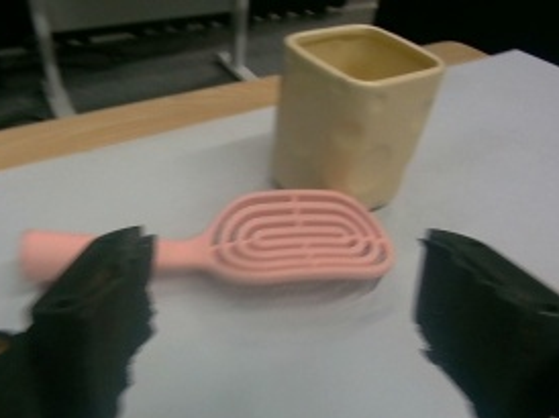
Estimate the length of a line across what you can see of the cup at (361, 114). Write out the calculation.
True size ≈ 9.7 cm
Opposite edges: (279, 95), (422, 129)
Size in the image = √((422 − 279)² + (129 − 95)²) = 147 px
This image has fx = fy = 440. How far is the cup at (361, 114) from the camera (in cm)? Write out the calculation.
Distance = focal length × true size ÷ size in the image = 440 × 9.7 ÷ 147 = 29.0 cm
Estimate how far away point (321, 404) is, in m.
0.23
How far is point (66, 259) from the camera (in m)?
0.25
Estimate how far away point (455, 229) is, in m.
0.34
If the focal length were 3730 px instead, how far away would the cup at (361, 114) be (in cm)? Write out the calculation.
Distance = focal length × true size ÷ size in the image = 3730 × 9.7 ÷ 147 = 246.1 cm
